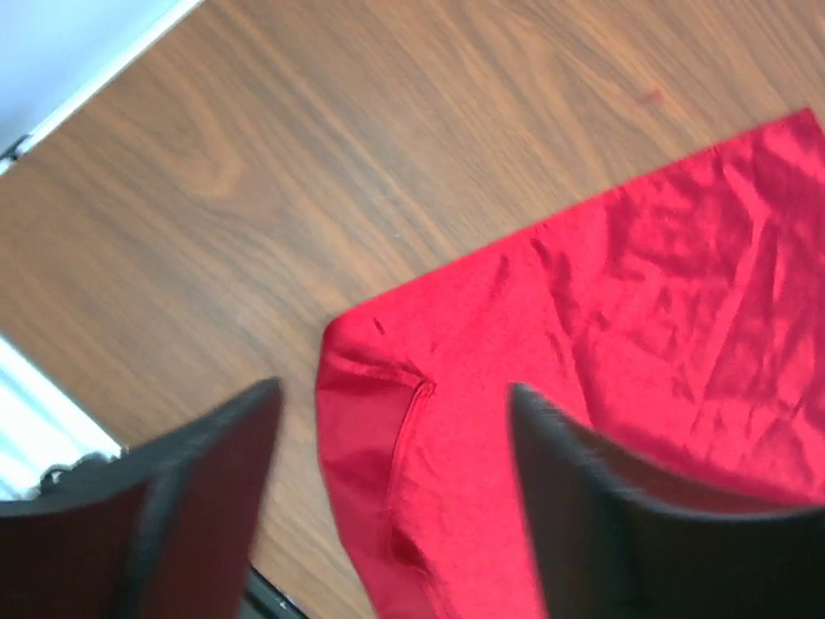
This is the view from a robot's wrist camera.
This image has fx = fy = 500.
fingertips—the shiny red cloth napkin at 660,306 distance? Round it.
About 27 centimeters

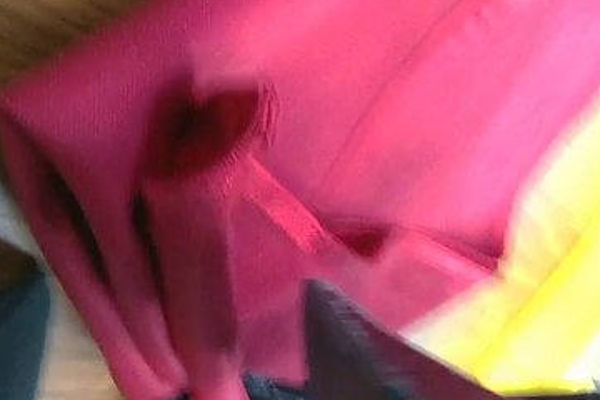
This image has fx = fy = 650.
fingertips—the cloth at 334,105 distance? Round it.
About 7 centimeters

